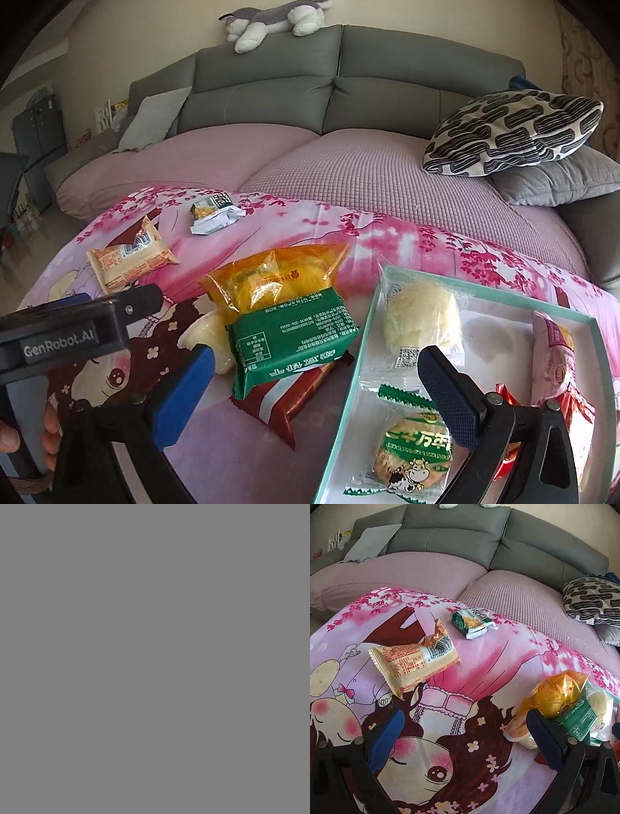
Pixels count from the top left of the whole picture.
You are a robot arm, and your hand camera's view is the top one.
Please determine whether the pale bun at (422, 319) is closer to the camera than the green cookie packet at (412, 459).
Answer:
No.
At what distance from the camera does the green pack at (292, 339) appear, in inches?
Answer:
~4.9 in.
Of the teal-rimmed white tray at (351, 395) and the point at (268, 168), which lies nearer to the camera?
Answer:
The teal-rimmed white tray at (351, 395).
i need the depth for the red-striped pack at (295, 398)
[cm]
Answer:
~12.1 cm.
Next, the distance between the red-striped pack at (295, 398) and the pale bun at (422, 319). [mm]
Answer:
~89 mm.
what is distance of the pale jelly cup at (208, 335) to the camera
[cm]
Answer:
~14.8 cm.
